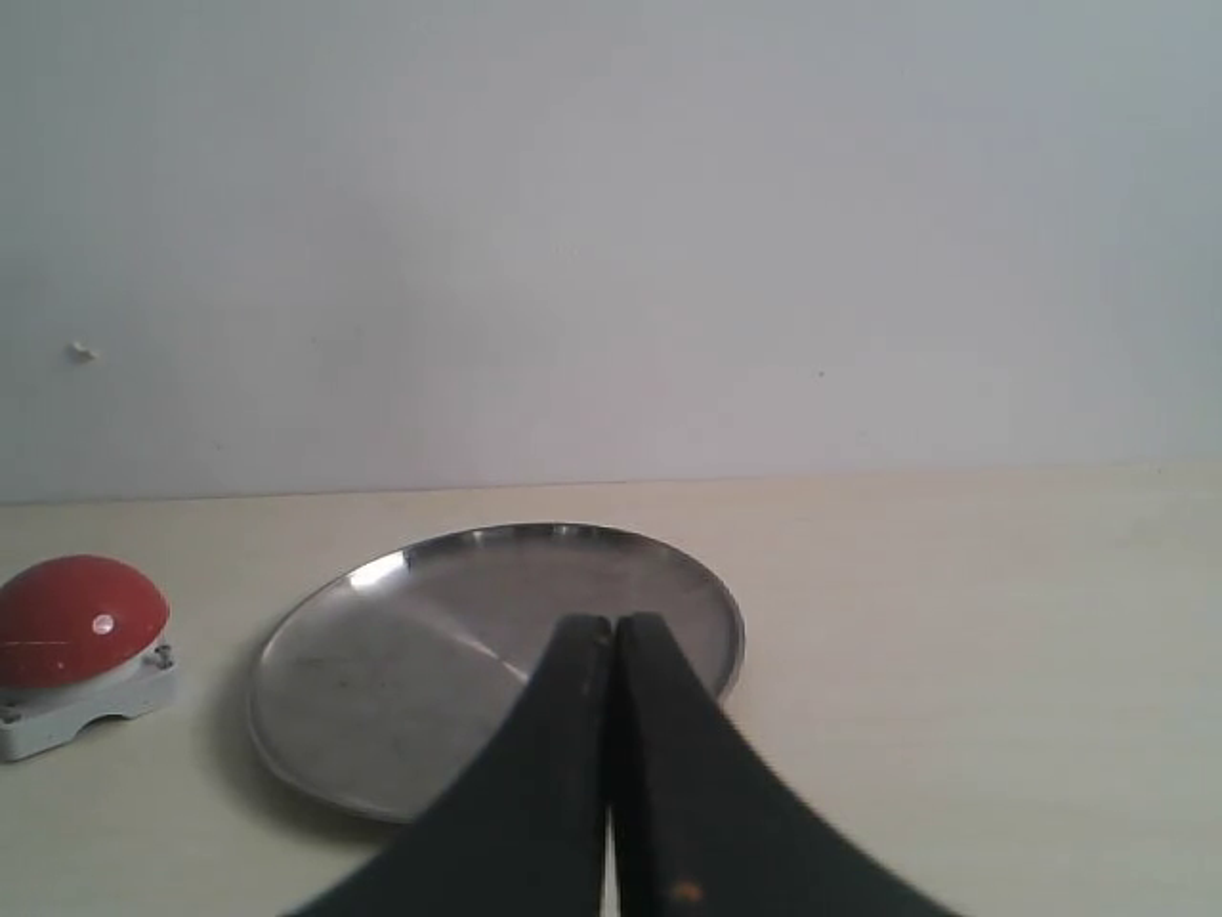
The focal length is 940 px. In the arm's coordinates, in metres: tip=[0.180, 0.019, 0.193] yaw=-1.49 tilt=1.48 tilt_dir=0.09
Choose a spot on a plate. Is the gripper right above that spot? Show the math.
Plate: pixel (422, 652)
Going straight down, the gripper lands: below the picture
Offset right in the picture ≈ -0.117 m
Offset up in the picture ≈ 0.311 m
Picture right, in the arm's axes = (cos(yaw), sin(yaw)) = (cos(-1.49), sin(-1.49)) = (0.081, -0.997)
Picture up, in the arm's axes = (-sin(yaw), cos(yaw)) = (0.997, 0.081)
Move = offset right × picture right + offset up × picture up = -0.117 × (0.081, -0.997) + 0.311 × (0.997, 0.081) = (0.301, 0.142) m
Goal = tip + move = (0.180, 0.019) + (0.301, 0.142) = (0.481, 0.161) m
Distance to move = √(0.301² + 0.142²) = 0.333 m
Lined up (within 0.02 m)? 0.333 ≥ 0.02, so no
